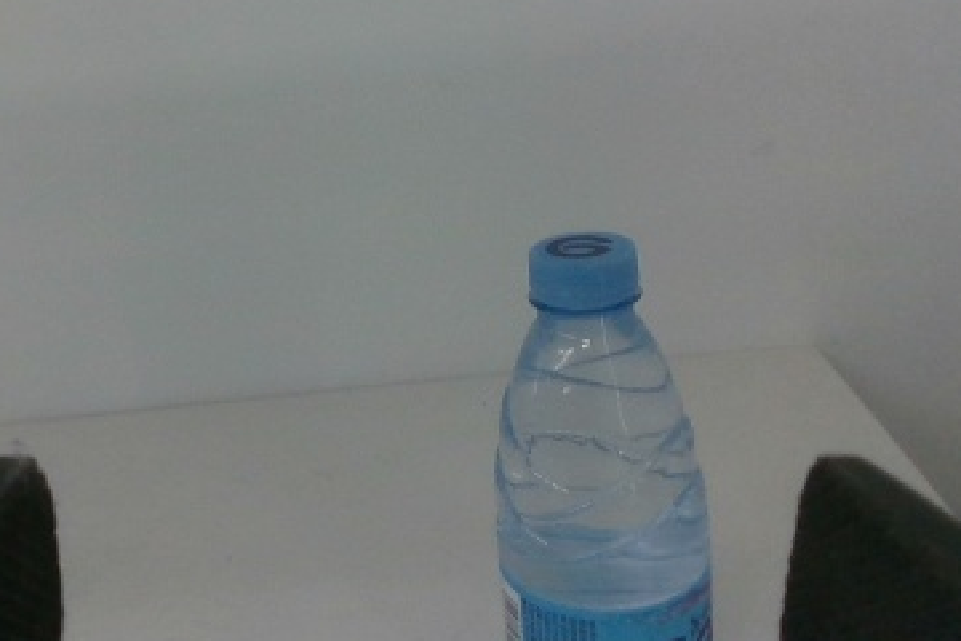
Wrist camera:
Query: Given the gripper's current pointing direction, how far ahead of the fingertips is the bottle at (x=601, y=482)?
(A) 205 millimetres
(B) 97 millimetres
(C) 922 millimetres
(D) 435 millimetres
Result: (A)
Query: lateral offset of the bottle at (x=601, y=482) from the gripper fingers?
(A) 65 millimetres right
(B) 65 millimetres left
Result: (A)
